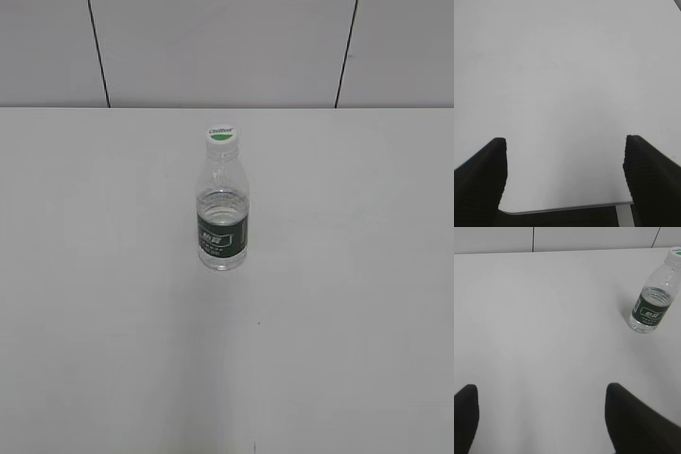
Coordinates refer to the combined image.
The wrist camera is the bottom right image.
Which way and how far, on each of its three axes, should the hand travel to reach the cap at (679, 251)? Use meters. Reply in plain English.
=> 0.239 m right, 0.061 m up and 0.328 m forward in the hand's frame.
Tell me which way, left or right, the TCP should go for the bottle at (653, 302). Reply in plain English.
=> For the bottle at (653, 302), it's right.
Along the line the hand is pointing, how far ahead of the fingertips does the bottle at (653, 302) lie? Use meters. Reply in plain English.
=> About 0.336 m.
